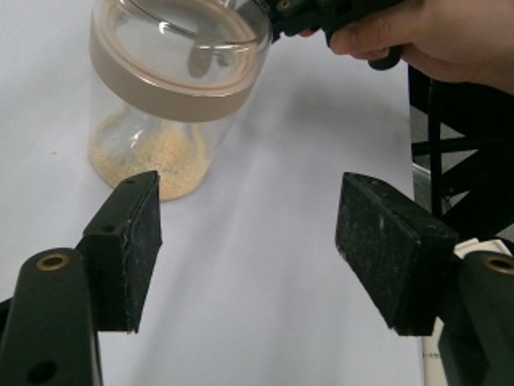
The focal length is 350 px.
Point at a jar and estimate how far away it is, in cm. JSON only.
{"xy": [179, 50], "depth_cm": 14.3}
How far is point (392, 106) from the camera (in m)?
0.350
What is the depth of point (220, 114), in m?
0.163
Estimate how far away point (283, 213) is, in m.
0.242
